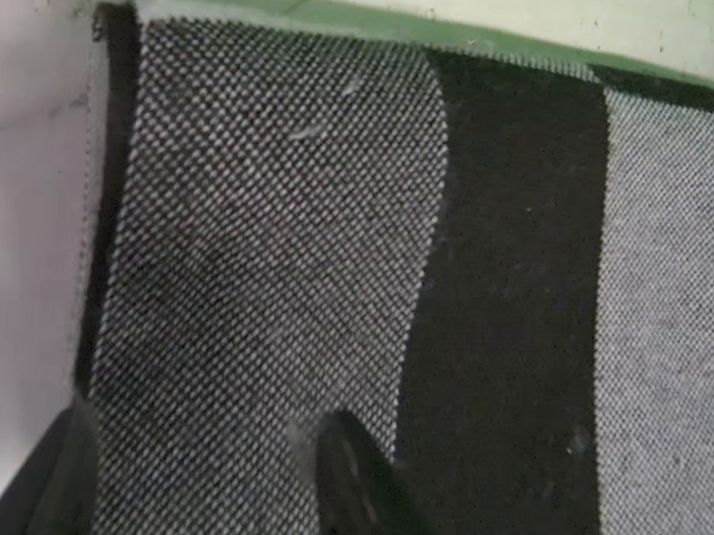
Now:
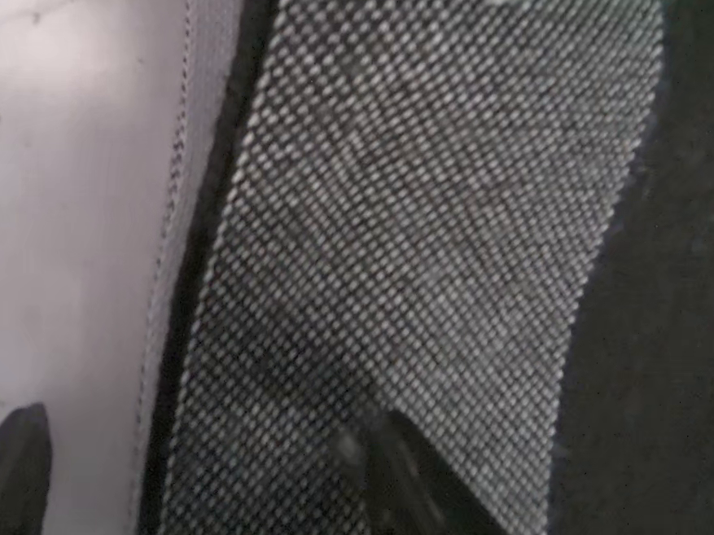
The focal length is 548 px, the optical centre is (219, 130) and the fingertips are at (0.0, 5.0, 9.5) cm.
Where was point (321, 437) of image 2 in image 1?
[200, 471]
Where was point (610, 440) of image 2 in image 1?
[444, 451]
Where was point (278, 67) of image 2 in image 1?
[132, 202]
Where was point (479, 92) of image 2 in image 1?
[292, 201]
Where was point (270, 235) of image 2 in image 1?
[144, 318]
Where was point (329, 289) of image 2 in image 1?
[198, 353]
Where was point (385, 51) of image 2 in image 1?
[211, 183]
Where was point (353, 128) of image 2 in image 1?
[197, 237]
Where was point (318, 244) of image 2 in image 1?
[185, 320]
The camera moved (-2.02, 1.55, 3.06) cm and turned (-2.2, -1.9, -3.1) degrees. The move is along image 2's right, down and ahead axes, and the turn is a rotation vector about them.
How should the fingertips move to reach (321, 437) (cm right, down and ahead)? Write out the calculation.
Match in image 1: (200, 471)
Lens distortion: small
Corrected for the turn = (200, 471) rotated by (2.2, 1.9, 3.1) degrees = (201, 441)
Parallax in x = 201 - 321 = -120 px
Pixels from centre = 201 - 219 = -18 px
Depth = (focal length × move right - pixels from centre × move ahead) / parallax = (548 × (-2.02) - (-18) × 3.06) / (-120) = (-1106.96 - (-55.08)) / (-120) = -1051.88 / (-120) = 8.8 cm
Right of the camera ≈ 1.6 cm
Down from the camera ≈ 4.6 cm
Offset = (right, down, depth) - fingertips = (1.6, 4.6, 8.8) - (0.0, 5.0, 9.5) = (1.6, -0.4, -0.7) cm
Would the fingertips close on that exact spot? yes
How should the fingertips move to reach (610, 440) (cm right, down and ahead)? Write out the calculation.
Match in image 1: (444, 451)
Lens distortion: small
Corrected for the turn = (444, 451) rotated by (2.2, 1.9, 3.1) degrees = (443, 439)
Parallax in x = 443 - 610 = -167 px
Pixels from centre = 443 - 219 = 224 px
Depth = (focal length × move right - pixels from centre × move ahead) / parallax = (548 × (-2.02) - 224 × 3.06) / (-167) = (-1106.96 - 685.44) / (-167) = -1792.4 / (-167) = 10.7 cm
Right of the camera ≈ 7.6 cm
Down from the camera ≈ 5.6 cm
Offset = (right, down, depth) - fingertips = (7.6, 5.6, 10.7) - (0.0, 5.0, 9.5) = (7.6, 0.6, 1.2) cm
Would the fingertips close on that exact spot? no
